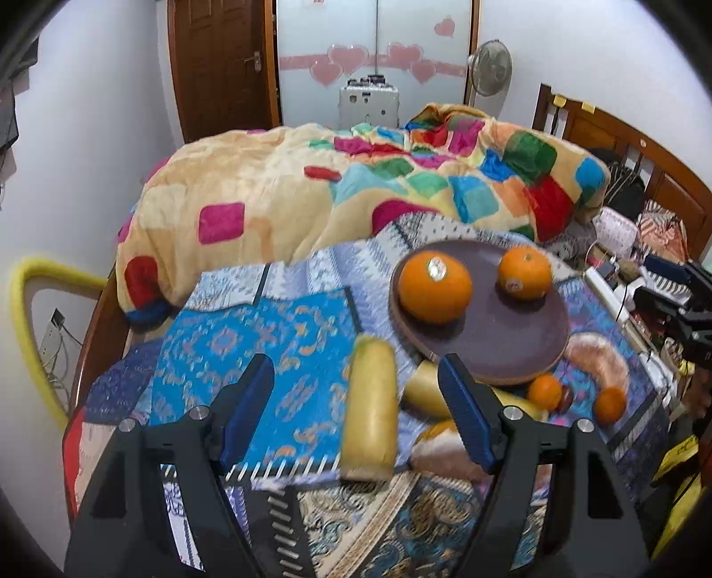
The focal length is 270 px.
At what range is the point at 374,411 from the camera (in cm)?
16.5

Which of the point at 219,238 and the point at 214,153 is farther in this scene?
the point at 214,153

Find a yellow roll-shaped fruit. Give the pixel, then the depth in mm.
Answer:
(370, 409), 166 mm

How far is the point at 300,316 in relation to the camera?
26.1cm

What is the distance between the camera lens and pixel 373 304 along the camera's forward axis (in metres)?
0.272

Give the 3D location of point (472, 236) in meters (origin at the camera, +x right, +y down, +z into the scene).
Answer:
(0.174, -0.076, 0.382)

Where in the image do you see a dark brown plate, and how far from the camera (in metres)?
(512, 329), 0.235 metres

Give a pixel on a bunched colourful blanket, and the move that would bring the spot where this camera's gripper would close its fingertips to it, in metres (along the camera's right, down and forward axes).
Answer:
(356, 187), offset (0.000, -0.205, 0.318)

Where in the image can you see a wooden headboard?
[623, 142]

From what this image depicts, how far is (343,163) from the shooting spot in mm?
637

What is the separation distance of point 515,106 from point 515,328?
1876 millimetres

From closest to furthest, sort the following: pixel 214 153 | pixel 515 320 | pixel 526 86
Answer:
pixel 515 320, pixel 214 153, pixel 526 86

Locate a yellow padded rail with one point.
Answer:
(20, 311)

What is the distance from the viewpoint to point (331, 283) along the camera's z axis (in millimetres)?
383

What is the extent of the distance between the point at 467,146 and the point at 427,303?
74.8 centimetres

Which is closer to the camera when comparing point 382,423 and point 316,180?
point 382,423

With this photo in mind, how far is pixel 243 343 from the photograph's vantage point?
0.777ft

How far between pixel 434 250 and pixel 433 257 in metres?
0.087

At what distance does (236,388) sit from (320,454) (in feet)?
0.397

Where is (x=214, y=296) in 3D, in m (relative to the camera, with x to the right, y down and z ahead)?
(-0.196, 0.013, 0.343)

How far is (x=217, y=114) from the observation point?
1.818m

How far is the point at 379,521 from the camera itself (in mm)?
131
